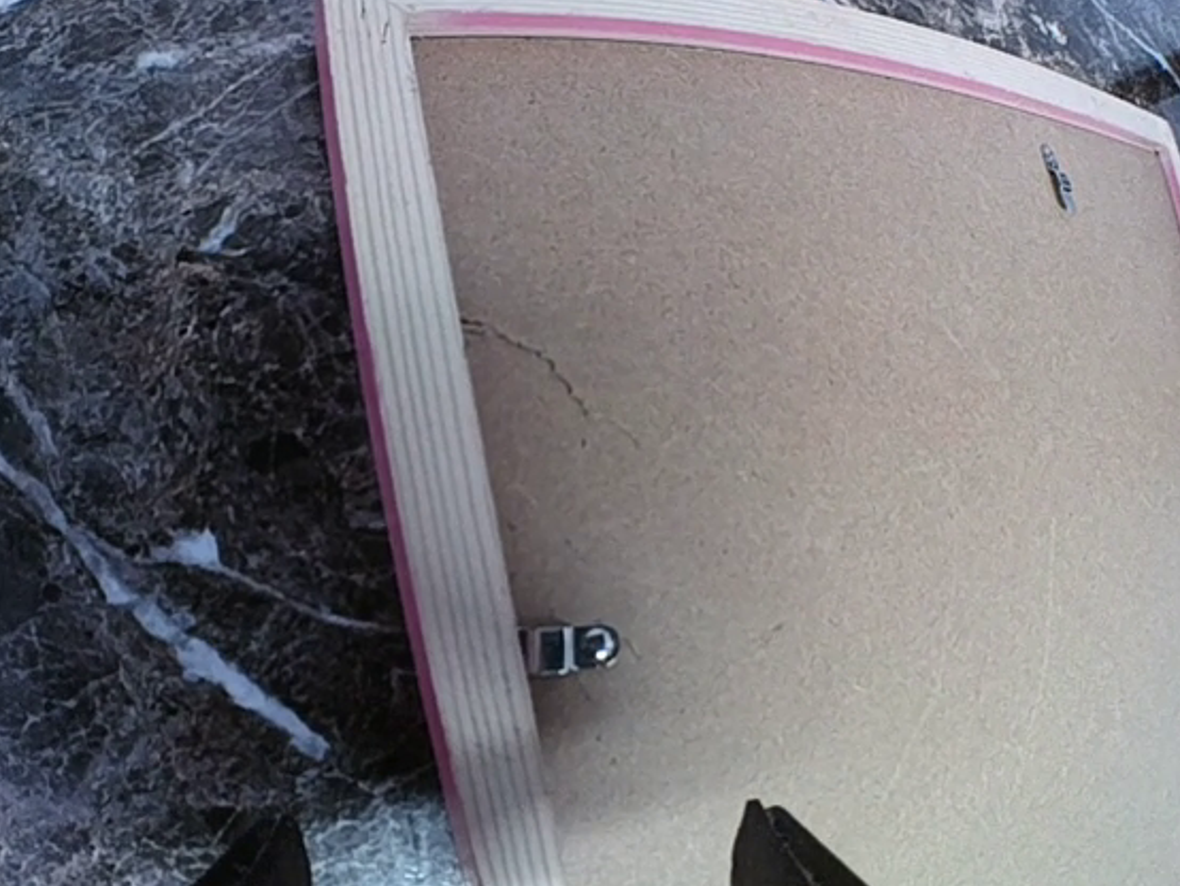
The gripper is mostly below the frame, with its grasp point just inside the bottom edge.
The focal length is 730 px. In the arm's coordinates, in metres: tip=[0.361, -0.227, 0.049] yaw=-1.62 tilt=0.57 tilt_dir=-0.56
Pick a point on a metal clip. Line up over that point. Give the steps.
Metal clip: at (559, 650)
Going straight down, the gripper lands at: (486, 805)
Gap right in the picture: about 0.013 m
Gap up in the picture: about 0.026 m
Picture right, in the arm's axes = (cos(yaw), sin(yaw)) = (cos(-1.62), sin(-1.62)) = (-0.049, -0.999)
Picture up, in the arm's axes = (-sin(yaw), cos(yaw)) = (0.999, -0.049)
Move = gap right * picture right + gap up * picture up = 0.013 * (-0.049, -0.999) + 0.026 * (0.999, -0.049) = (0.025, -0.014) m
Target = tip + move = (0.361, -0.227) + (0.025, -0.014) = (0.386, -0.241) m
Distance to move = sqrt(0.025^2 + (-0.014)^2) = 0.029 m
Lined up before moving (within 0.02 m)? 0.029 >= 0.02, so no
